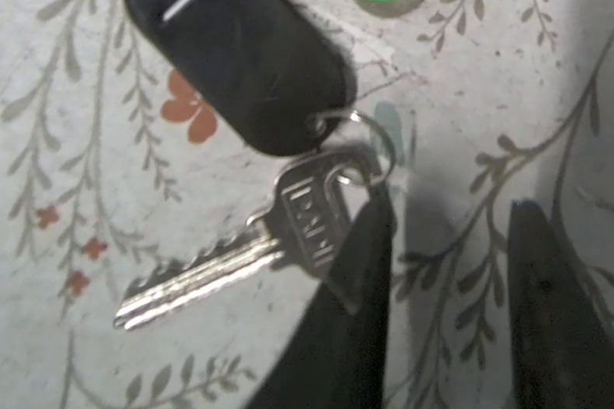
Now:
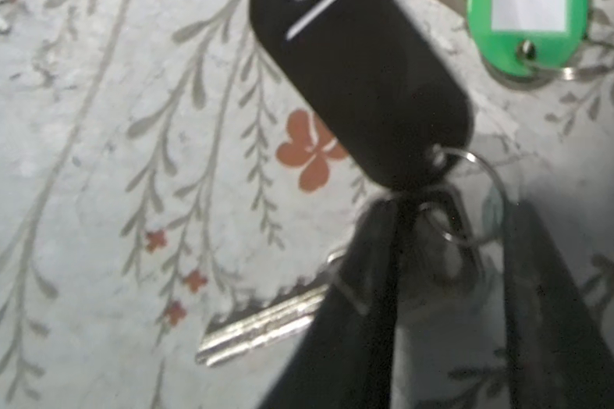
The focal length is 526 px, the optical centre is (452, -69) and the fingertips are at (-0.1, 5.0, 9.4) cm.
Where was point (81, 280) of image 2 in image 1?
out of view
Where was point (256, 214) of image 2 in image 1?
[148, 173]
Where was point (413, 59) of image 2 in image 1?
[288, 32]
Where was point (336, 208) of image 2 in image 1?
[228, 154]
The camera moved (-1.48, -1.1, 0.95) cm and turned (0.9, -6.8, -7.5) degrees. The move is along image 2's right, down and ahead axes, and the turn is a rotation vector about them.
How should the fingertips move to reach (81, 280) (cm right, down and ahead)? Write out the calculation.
Same point in image 1: out of view, so can't triangulate
Estimated depth ≈ 9.4 cm
Right of the camera ≈ -6.6 cm
Down from the camera ≈ 5.9 cm
From the fingertips = (right, down, depth) - fingertips = (-6.6, 5.9, 9.4) - (-0.1, 5.0, 9.4) = (-6.5, 0.9, 0.0) cm
Would closing now pinch that exact spot? no
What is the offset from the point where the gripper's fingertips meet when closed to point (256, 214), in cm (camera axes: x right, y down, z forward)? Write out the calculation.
Same point in image 1: (148, 173)
Lens distortion: small
Corrected for the turn = (148, 173) rotated by (-0.9, 6.8, 7.5) degrees = (197, 132)
Parallax in y = 132 - 214 = -82 px
Pixels from centre = 132 - (-69) = 201 px
Depth = (focal length * move down - pixels from centre * move ahead) / parallax = (526 * (-1.1) - 201 * 0.95) / (-82) = (-578.6 - 190.95) / (-82) = -769.55 / (-82) = 9.4 cm
Right of the camera ≈ -3.5 cm
Down from the camera ≈ 4.7 cm
From the fingertips = (right, down, depth) - fingertips = (-3.5, 4.7, 9.4) - (-0.1, 5.0, 9.4) = (-3.4, -0.3, 0.0) cm
Would closing now pinch that exact spot? maybe
